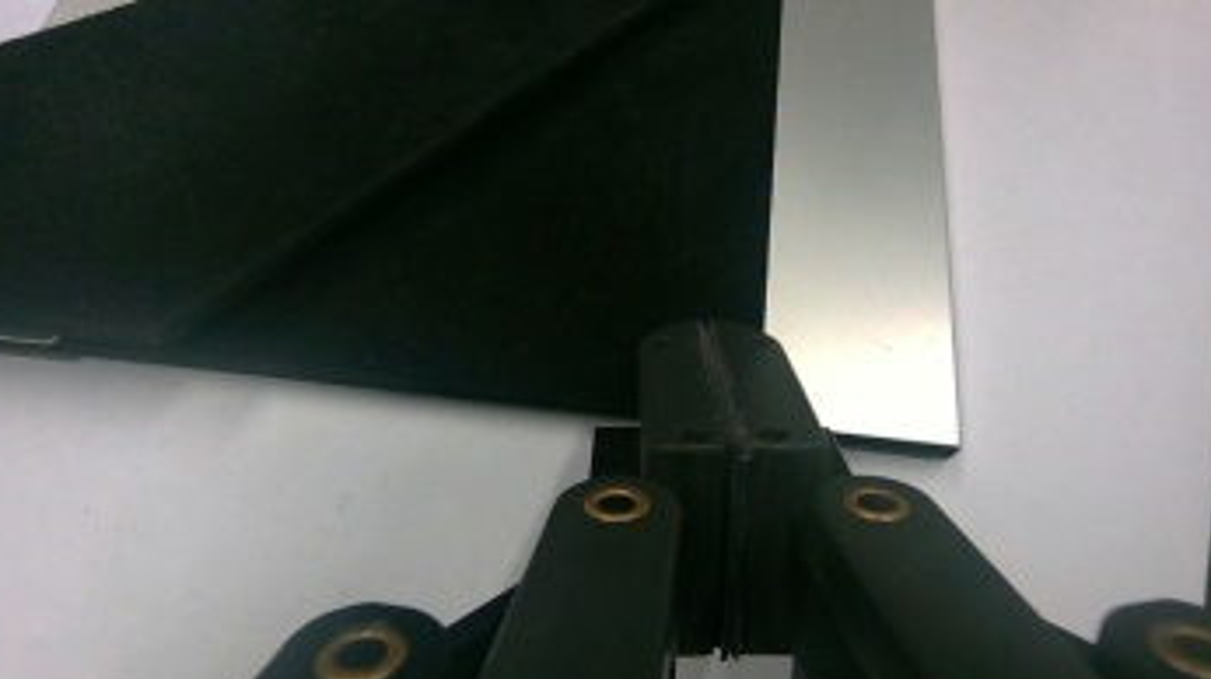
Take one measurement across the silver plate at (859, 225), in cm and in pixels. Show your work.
Actual size ≈ 3.1 cm
Edges: (772, 231), (947, 221)
Size in pixels = √((947 - 772)² + (231 - 221)²) = 175 px
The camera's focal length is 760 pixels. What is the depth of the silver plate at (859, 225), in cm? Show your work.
Depth = focal length × actual size / size in pixels = 760 × 3.1 / 175 = 13.5 cm
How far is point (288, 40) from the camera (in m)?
0.13
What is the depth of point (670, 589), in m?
0.06
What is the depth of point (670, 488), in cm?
7.9
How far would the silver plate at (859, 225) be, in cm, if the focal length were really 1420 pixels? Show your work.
Depth = focal length × actual size / size in pixels = 1420 × 3.1 / 175 = 25.2 cm
